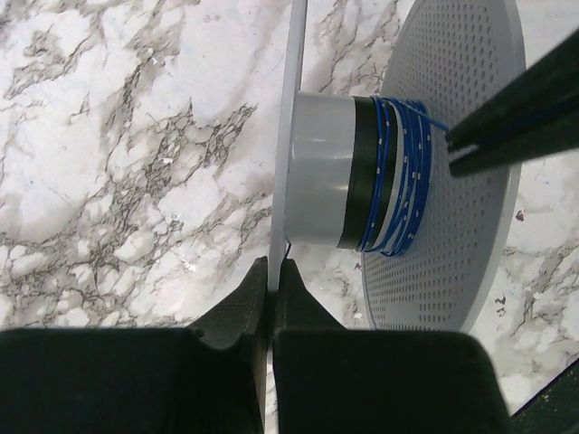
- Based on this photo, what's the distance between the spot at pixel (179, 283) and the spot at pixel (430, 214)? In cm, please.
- Somewhere around 24.6 cm.
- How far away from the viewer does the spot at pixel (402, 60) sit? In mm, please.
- About 190 mm from the camera.
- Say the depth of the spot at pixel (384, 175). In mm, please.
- Roughly 158 mm.
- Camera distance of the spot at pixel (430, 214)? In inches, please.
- Maybe 6.0 in.
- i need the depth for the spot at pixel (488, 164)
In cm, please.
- It's 8.6 cm away.
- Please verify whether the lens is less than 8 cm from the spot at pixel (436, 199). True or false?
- false
